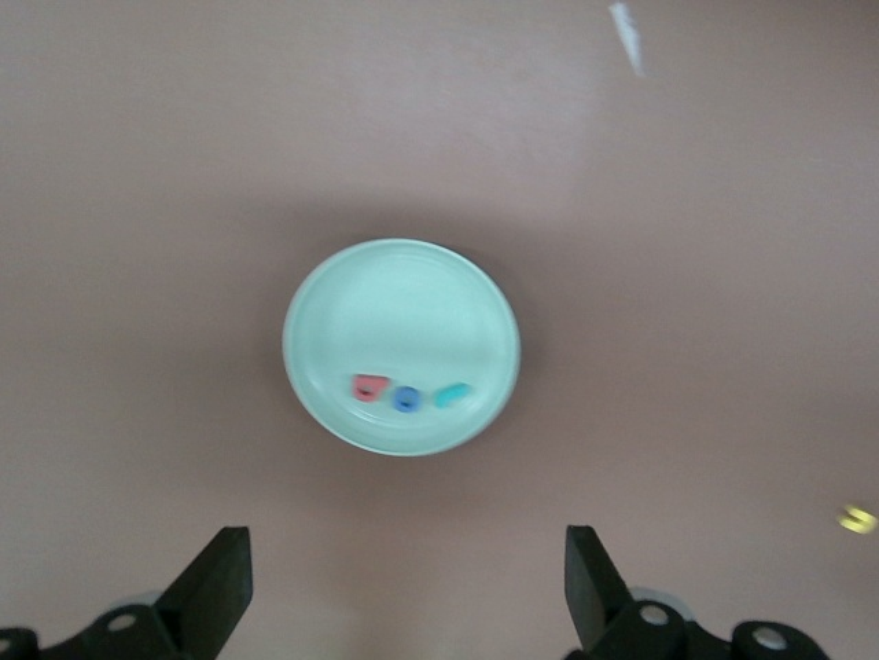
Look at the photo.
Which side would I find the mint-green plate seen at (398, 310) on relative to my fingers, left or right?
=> left
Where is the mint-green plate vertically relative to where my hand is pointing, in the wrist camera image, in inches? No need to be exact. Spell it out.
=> up two inches
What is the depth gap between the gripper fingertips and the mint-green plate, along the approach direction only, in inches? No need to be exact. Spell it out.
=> twelve inches
